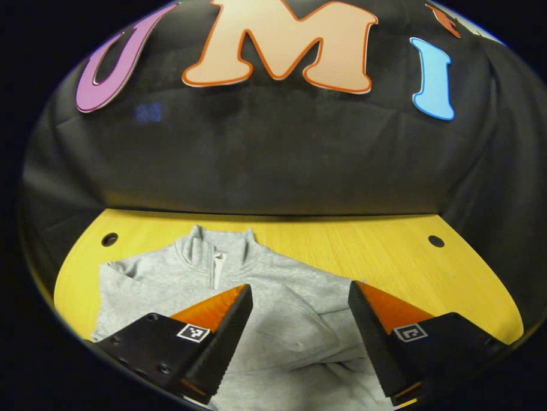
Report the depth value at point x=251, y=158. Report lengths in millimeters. Around 362 millimeters
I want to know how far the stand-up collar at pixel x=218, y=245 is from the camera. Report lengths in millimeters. Around 343 millimeters
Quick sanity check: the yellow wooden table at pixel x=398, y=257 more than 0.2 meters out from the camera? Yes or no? Yes
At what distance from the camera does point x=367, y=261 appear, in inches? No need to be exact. Around 13 inches
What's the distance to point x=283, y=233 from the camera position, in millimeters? Around 397 millimeters
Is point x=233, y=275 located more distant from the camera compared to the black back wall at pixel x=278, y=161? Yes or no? No
